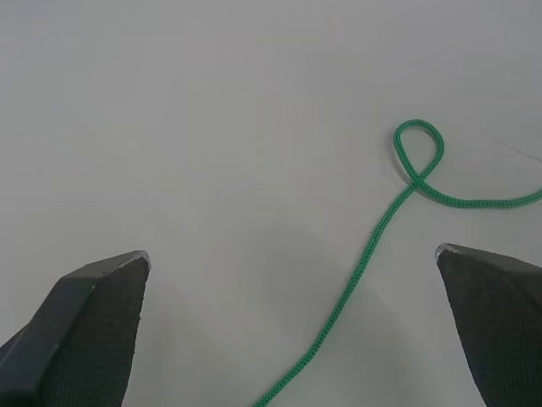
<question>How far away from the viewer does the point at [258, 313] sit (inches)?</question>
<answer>Around 5 inches.</answer>
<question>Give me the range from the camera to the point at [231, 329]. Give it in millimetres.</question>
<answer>137 millimetres, roughly.</answer>
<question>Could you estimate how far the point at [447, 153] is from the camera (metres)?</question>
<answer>Close to 0.17 metres.</answer>
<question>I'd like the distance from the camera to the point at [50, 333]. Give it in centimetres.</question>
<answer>That's 6 centimetres.</answer>
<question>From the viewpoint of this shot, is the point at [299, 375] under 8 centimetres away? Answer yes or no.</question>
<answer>no</answer>
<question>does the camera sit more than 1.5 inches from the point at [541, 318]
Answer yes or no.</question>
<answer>yes</answer>
